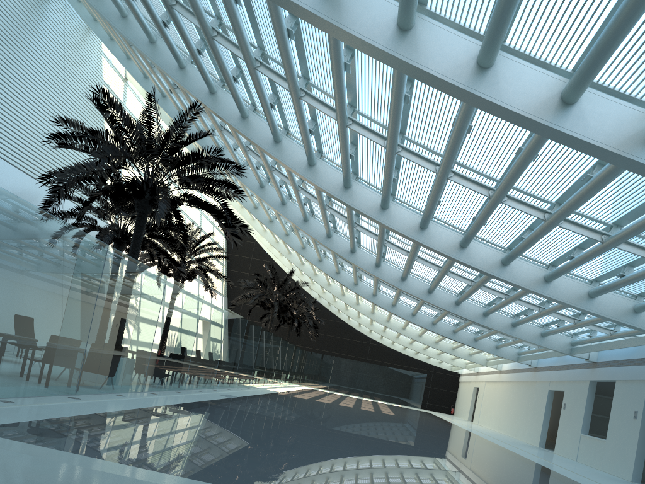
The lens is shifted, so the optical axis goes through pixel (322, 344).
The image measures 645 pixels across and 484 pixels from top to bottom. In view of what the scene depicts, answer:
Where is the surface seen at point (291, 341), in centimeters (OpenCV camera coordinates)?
(-241, -24, 4324)

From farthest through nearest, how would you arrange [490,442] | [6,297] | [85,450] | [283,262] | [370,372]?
1. [370,372]
2. [283,262]
3. [490,442]
4. [6,297]
5. [85,450]

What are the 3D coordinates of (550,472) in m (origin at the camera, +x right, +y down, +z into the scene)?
(5.30, 2.97, 12.76)

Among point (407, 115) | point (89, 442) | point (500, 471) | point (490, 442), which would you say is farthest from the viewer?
point (490, 442)

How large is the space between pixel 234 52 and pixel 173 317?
6.11 metres

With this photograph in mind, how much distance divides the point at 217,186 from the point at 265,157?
1.88 m

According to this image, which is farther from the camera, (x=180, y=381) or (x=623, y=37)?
(x=180, y=381)

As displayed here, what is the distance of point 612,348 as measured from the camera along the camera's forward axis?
14.5 metres

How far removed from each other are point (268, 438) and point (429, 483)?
276 centimetres

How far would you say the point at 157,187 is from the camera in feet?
38.4

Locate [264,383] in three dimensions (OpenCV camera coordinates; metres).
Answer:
(-2.83, 1.92, 26.96)

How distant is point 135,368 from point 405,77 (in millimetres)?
7878

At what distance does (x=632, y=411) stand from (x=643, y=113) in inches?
430

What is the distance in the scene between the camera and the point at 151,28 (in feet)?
42.3

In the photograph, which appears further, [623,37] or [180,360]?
[180,360]

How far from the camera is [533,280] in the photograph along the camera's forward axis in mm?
11703

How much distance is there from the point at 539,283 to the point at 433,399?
31150mm

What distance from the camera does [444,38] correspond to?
5.89 meters

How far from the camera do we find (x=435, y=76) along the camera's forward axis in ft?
19.3

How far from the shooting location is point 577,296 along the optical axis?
1161cm

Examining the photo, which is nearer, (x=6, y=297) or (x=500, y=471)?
(x=6, y=297)

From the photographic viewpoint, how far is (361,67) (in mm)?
7873

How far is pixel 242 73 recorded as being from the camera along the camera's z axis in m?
11.1
